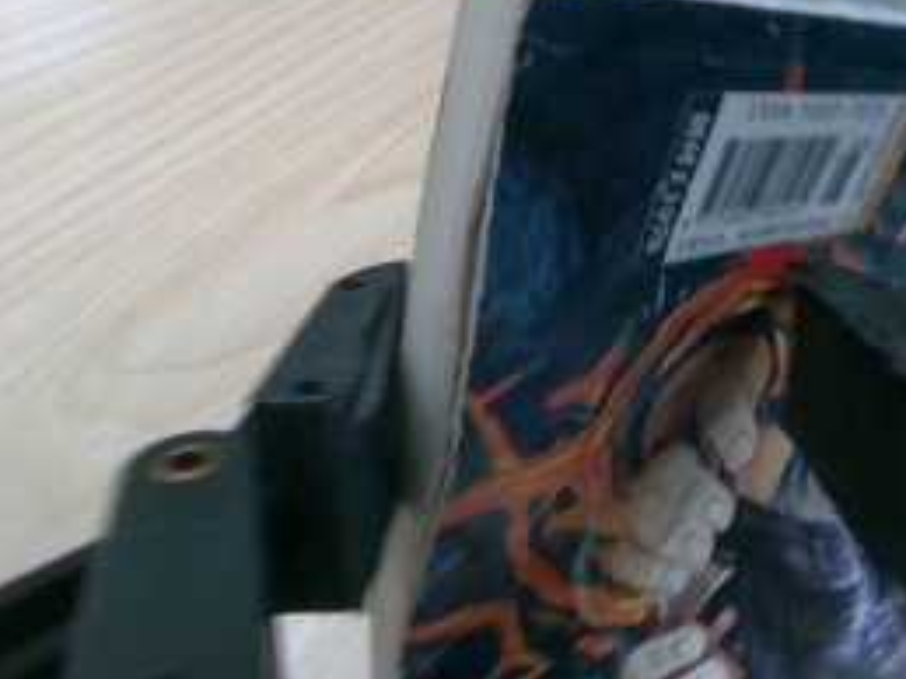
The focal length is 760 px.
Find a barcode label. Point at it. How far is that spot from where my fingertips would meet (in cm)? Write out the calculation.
Where the fingertips would meet: pixel (607, 313), depth ≈ 11.4 cm
Barcode label: pixel (802, 152), depth ≈ 9.7 cm
Forward = object depth - fingertip depth = 9.7 - 11.4 = -1.7 cm
Right of the fingertips ≈ 2.4 cm
Down from the fingertips ≈ -2.2 cm
Straight-line distance = sqrt(forward^2 + right^2 + down^2) = sqrt((-1.7)^2 + 2.4^2 + (-2.2)^2) = 3.7 cm
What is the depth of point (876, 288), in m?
0.085
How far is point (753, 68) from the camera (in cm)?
8.6
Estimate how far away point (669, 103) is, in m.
0.082
